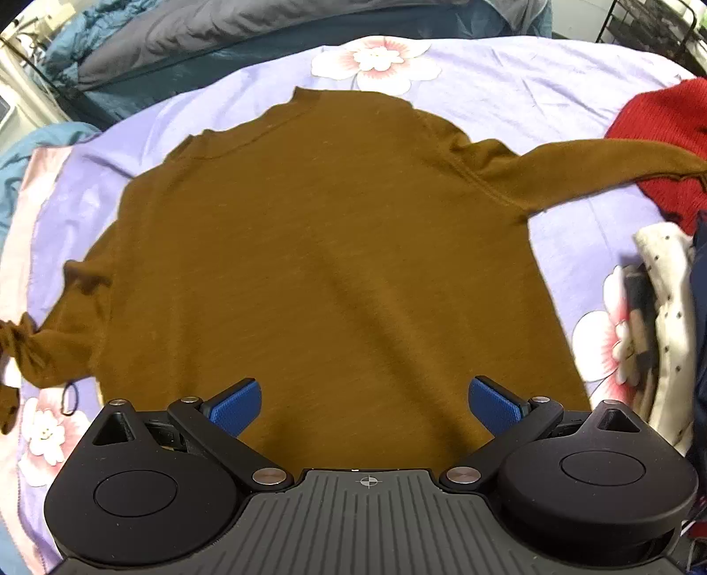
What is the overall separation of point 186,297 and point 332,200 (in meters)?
0.150

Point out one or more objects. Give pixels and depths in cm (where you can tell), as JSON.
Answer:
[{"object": "red cardigan", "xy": [667, 112]}, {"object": "black hair tie", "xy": [70, 398]}, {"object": "lilac flowered bedsheet", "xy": [507, 74], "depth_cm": 32.9}]

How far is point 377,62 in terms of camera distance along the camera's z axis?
34.5cm

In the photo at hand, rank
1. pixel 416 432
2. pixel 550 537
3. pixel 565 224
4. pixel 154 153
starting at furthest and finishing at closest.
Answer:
pixel 154 153 → pixel 565 224 → pixel 416 432 → pixel 550 537

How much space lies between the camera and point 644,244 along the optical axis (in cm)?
21.4

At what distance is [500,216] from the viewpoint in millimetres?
269

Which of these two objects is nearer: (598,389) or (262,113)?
(598,389)

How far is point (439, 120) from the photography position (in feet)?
0.999

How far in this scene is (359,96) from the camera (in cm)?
31.9

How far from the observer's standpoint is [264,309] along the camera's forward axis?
9.74 inches

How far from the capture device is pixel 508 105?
1.028 ft

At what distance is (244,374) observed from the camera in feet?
0.760

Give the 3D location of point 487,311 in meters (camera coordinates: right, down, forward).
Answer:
(0.092, 0.010, 0.243)

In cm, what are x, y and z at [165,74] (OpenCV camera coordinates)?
(-57.2, -63.3, 64.7)

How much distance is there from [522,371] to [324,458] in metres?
0.156

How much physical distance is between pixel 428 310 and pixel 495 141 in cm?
18.9

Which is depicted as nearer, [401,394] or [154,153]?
[401,394]

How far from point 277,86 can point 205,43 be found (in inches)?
20.56
